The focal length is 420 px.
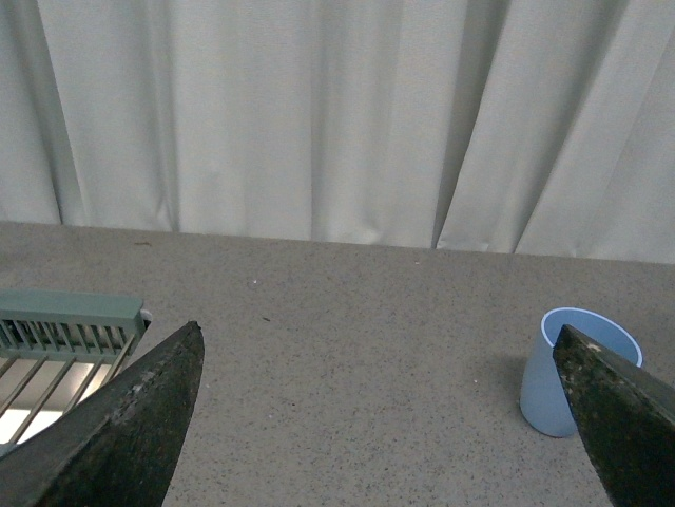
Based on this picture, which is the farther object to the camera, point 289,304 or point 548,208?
point 548,208

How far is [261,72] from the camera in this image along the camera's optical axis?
524 mm

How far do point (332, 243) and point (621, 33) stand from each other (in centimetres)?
44.5

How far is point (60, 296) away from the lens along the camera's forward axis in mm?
491

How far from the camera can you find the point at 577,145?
21.69 inches

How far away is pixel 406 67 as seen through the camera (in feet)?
1.674

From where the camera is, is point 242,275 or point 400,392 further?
point 242,275

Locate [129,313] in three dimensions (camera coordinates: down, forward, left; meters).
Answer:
(0.060, 0.475, 0.236)

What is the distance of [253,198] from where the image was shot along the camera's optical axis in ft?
2.052

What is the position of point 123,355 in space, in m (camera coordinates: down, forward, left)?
(0.109, 0.479, 0.244)

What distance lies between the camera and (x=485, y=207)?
619 millimetres

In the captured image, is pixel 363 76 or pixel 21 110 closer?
pixel 363 76

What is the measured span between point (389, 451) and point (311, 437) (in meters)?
0.071

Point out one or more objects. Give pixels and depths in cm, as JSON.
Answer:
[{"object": "green slatted rack", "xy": [63, 327], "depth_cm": 48.8}]

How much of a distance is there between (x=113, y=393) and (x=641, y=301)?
2.276 feet

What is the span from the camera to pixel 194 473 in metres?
0.348

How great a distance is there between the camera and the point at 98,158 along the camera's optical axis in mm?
606

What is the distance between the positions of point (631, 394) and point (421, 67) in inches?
19.95
